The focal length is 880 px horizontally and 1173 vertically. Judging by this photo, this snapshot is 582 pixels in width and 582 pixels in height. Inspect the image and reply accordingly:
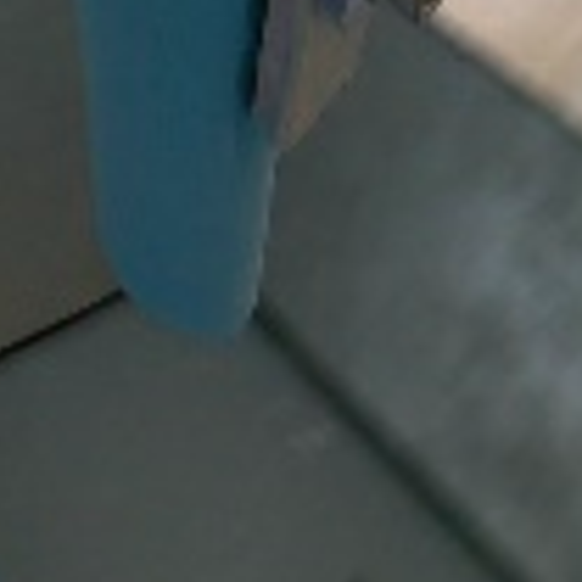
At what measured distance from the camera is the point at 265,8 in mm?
121

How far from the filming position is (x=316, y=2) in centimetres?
11.1

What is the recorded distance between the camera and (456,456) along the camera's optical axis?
1.862 ft

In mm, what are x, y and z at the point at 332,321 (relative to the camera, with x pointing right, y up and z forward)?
(26, -14, 601)

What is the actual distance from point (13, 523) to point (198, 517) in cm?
10.3

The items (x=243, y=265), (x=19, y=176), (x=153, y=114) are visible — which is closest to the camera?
(x=153, y=114)

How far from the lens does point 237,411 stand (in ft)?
1.83

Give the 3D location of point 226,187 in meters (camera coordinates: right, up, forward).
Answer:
(-0.011, 0.013, 0.150)

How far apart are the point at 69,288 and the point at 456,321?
0.806 ft

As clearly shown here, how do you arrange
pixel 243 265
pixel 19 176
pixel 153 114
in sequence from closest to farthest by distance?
pixel 153 114 < pixel 243 265 < pixel 19 176

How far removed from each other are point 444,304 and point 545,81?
19.4 cm

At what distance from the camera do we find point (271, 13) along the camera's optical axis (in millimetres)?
117

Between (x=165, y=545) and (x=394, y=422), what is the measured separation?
0.17 m

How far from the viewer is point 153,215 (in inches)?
6.10

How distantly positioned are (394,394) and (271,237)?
11.6 centimetres

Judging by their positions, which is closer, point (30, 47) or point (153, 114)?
point (153, 114)

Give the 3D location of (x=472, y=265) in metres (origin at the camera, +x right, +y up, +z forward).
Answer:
(0.114, 0.014, 0.597)

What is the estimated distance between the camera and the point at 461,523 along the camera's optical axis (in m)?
0.56

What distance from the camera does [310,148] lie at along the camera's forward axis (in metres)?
0.64

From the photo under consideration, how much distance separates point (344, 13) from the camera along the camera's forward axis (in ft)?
0.38

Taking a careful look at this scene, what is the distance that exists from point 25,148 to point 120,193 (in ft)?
1.26
